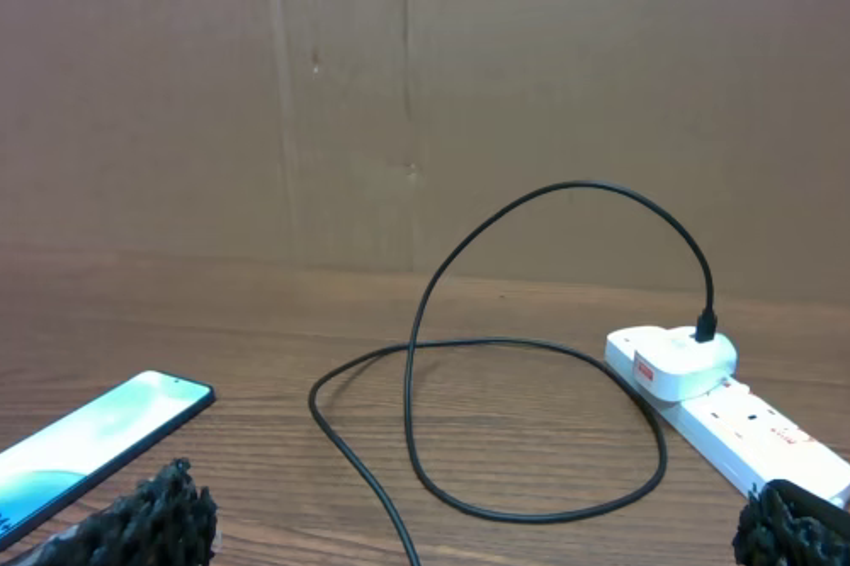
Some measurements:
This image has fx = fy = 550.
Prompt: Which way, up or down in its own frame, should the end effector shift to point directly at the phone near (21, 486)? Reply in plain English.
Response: It's down.

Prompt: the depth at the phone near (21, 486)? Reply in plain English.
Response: It's about 12.9 inches away.

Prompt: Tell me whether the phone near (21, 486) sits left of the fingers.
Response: Yes

